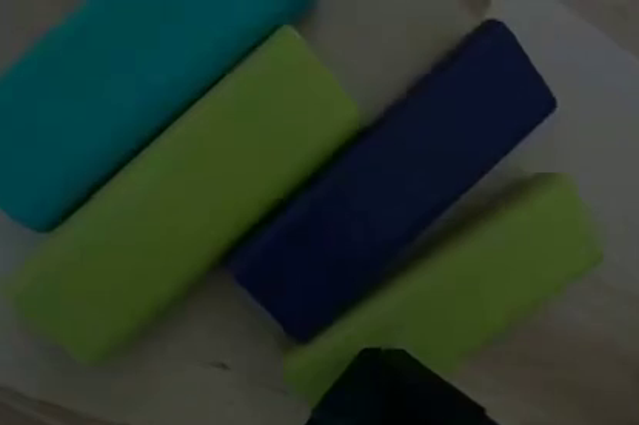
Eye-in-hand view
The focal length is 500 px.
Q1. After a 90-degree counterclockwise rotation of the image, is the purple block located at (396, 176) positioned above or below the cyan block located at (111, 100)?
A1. Above

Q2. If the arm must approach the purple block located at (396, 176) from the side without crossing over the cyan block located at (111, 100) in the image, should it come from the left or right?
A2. Right

